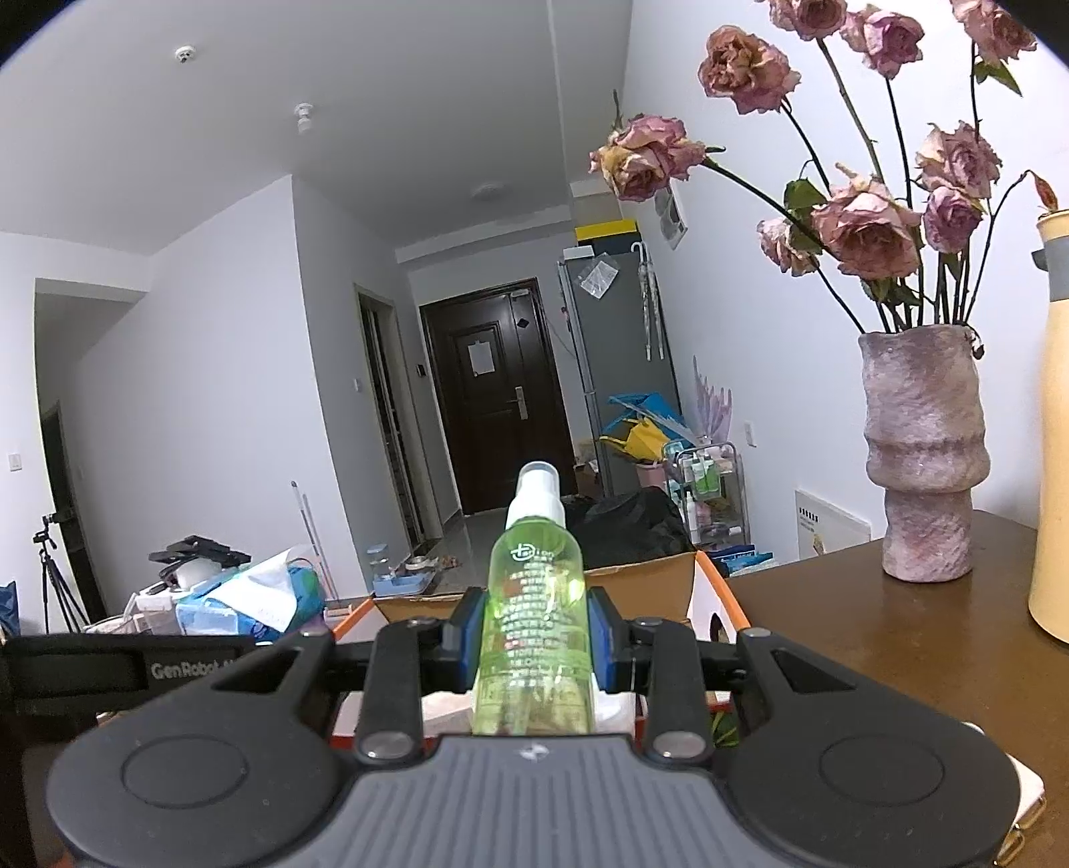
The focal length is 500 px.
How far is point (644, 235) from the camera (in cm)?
263.3
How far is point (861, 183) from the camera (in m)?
0.215
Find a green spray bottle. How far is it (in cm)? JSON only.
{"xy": [535, 628], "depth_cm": 11.5}
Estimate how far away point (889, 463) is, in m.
0.365
